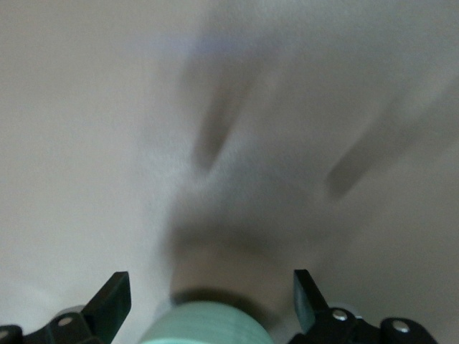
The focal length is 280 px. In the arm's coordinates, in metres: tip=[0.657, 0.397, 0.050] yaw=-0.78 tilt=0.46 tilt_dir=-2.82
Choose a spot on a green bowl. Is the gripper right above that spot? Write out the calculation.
Green bowl: pixel (199, 322)
Where the gripper would land: (229, 223)
Gap right in the picture ≈ -0.016 m
Gap up in the picture ≈ -0.068 m
Picture right, in the arm's axes = (cos(yaw), sin(yaw)) = (cos(-0.78), sin(-0.78)) = (0.711, -0.703)
Picture up, in the arm's axes = (-sin(yaw), cos(yaw)) = (0.703, 0.711)
Move = gap right × picture right + gap up × picture up = -0.016 × (0.711, -0.703) + (-0.068) × (0.703, 0.711) = (-0.059, -0.037) m
New position = tip + move = (0.657, 0.397) + (-0.059, -0.037) = (0.598, 0.360) m
Length of the move = √((-0.059)² + (-0.037)²) = 0.070 m
Lined up (within 0.02 m)? 0.070 ≥ 0.02, so no
